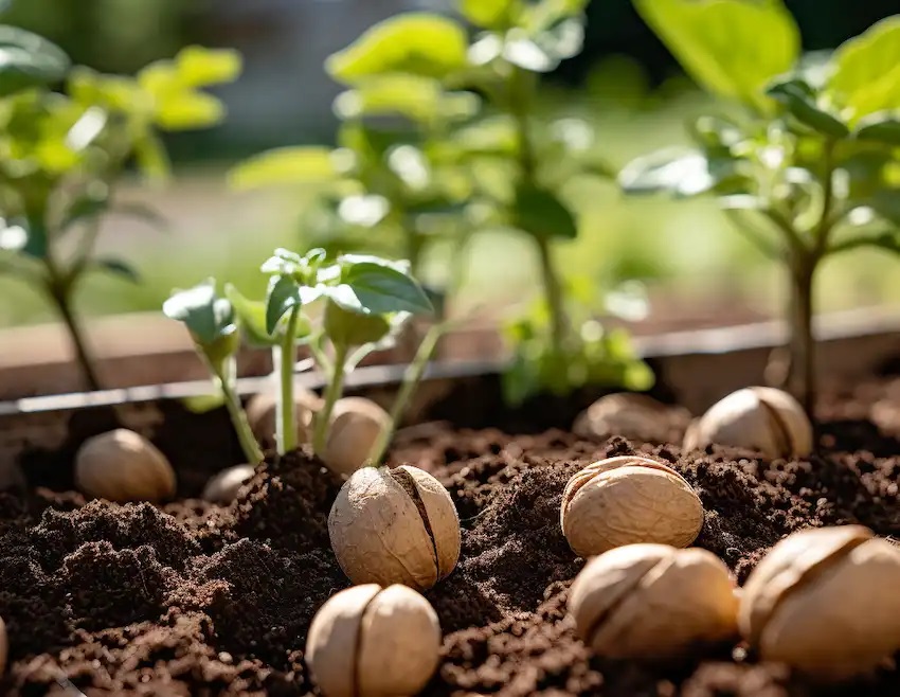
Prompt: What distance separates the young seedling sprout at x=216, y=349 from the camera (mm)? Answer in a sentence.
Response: The depth of the young seedling sprout at x=216, y=349 is 510 mm.

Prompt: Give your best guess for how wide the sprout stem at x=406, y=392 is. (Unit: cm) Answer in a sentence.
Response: The span of the sprout stem at x=406, y=392 from edge to edge is 0.4 cm.

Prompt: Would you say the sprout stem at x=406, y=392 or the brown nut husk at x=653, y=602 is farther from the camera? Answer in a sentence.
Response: Of the sprout stem at x=406, y=392 and the brown nut husk at x=653, y=602, the one sitting further away is the sprout stem.

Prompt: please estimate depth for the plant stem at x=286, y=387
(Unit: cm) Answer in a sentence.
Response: The distance from the camera to the plant stem at x=286, y=387 is 50.9 cm.

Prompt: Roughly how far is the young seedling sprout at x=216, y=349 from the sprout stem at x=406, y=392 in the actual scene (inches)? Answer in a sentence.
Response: The distance from the young seedling sprout at x=216, y=349 to the sprout stem at x=406, y=392 is 3.2 in.

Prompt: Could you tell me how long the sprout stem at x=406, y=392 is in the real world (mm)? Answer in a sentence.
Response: At its longest, the sprout stem at x=406, y=392 measures roughly 54 mm.

